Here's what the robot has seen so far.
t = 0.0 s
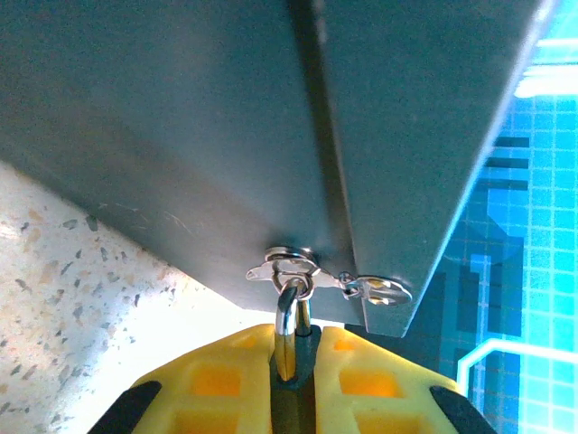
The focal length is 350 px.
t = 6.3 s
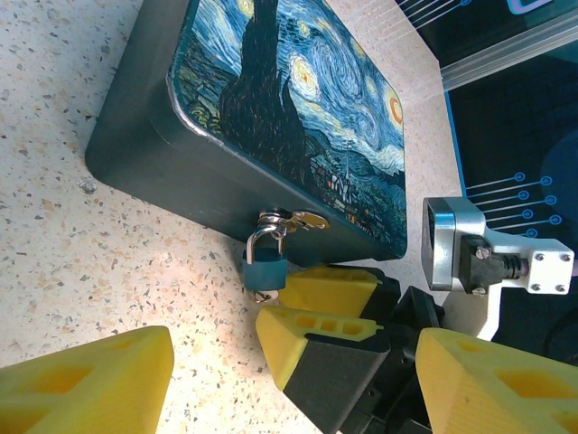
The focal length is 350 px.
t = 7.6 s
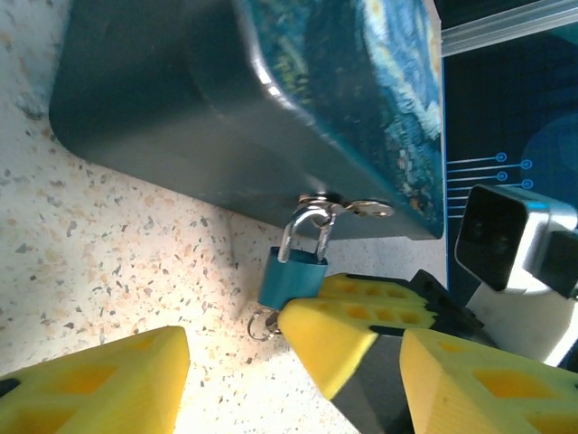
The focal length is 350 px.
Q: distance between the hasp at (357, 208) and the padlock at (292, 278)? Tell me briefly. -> Just about 38 mm.
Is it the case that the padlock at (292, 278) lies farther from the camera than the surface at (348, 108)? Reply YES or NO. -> YES
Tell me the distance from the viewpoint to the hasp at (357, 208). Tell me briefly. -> The hasp at (357, 208) sits about 132 mm away.
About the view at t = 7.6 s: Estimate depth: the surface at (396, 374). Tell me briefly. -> I'd estimate 137 mm.
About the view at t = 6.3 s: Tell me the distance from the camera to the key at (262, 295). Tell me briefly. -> Close to 203 mm.
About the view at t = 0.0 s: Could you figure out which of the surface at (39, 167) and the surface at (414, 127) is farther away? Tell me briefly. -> The surface at (39, 167) lies farther out.
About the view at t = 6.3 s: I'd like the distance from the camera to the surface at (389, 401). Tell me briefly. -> I'd say 168 mm.
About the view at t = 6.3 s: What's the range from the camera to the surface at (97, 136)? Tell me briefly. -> The camera is 148 mm from the surface at (97, 136).
